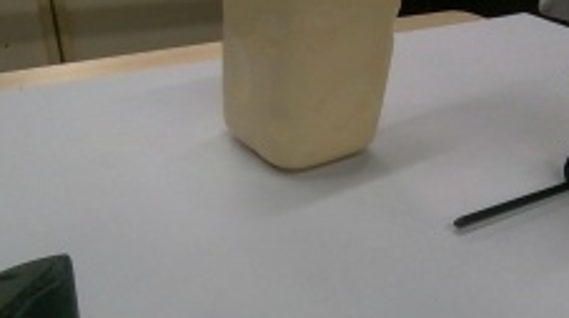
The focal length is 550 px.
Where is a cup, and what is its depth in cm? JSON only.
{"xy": [307, 23], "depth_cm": 27.4}
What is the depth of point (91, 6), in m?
1.41
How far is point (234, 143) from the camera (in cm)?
36.0
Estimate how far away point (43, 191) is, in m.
0.30
